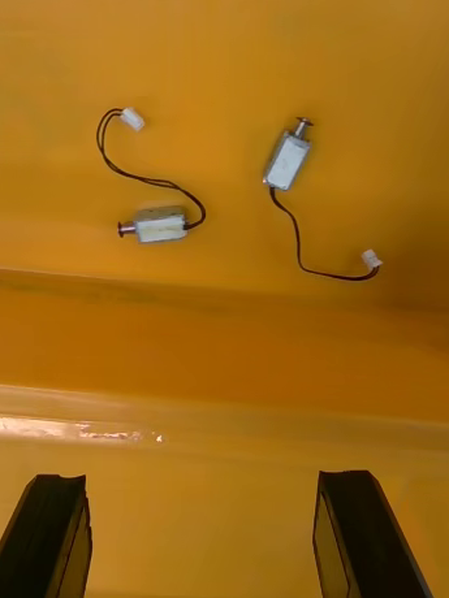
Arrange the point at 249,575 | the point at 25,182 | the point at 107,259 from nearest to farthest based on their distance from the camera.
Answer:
the point at 25,182 < the point at 107,259 < the point at 249,575

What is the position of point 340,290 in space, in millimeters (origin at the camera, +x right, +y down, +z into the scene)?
(53, -4, 238)

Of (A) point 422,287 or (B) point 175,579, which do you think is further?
(B) point 175,579

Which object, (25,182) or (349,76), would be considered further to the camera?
(25,182)

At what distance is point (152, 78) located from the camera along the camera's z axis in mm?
183

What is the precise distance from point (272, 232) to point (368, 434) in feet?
0.292

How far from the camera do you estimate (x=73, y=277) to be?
9.12 inches

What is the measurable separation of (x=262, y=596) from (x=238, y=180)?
12.52 inches

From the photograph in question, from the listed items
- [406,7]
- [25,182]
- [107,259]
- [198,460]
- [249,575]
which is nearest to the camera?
[406,7]

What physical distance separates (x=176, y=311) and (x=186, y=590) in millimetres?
255

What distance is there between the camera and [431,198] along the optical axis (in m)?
0.212

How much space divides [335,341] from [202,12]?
142 mm

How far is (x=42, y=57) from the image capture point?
178mm

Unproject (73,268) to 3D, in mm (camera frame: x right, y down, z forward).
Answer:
(-68, -14, 230)

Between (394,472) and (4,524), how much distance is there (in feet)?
0.851

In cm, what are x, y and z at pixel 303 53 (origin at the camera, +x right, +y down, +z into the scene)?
(2.9, -8.9, 17.9)

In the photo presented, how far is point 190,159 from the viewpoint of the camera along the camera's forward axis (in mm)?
201

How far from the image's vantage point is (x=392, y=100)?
18.9cm

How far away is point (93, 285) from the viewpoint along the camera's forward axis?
232 mm

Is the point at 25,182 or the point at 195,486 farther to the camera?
the point at 195,486

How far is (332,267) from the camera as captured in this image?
23.1 centimetres

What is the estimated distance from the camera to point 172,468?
30.6 cm

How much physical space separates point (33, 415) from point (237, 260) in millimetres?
104
